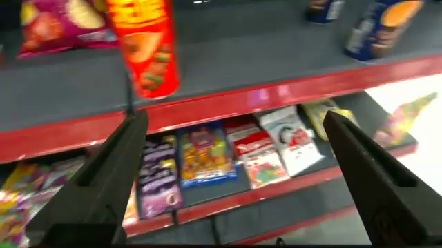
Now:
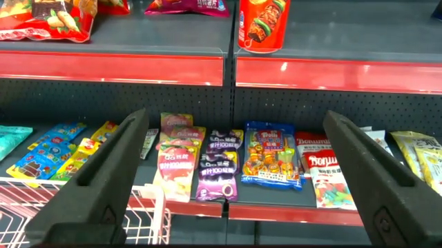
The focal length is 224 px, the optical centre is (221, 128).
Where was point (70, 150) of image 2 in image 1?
out of view
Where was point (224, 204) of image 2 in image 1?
[173, 213]
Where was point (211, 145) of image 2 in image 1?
[146, 158]
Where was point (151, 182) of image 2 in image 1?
hidden
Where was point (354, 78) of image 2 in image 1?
[247, 104]
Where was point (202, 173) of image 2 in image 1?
[144, 189]
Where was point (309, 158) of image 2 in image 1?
[237, 147]
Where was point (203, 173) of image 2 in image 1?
[145, 189]
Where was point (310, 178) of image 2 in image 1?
[242, 165]
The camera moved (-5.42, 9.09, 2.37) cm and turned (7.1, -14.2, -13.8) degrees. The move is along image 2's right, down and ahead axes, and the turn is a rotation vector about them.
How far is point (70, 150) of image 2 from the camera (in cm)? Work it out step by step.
Same point in image 1: out of view, so can't triangulate
Depth ≈ 71.1 cm
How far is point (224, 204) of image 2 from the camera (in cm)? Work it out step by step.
Same point in image 1: (173, 213)
Lens distortion: small
Without the rotation = (173, 213) rotated by (-7.1, 14.2, 13.8) degrees = (205, 235)
Disparity in y = 235 − 204 = 31 px
Pixels from centre = 235 − 128 = 107 px
Depth = (focal length × move down − pixels from centre × move ahead) / disparity = (224 × 9.09 − 107 × 2.37) / 31 = (2036.16 − 253.59) / 31 = 1782.57 / 31 = 57.5 cm
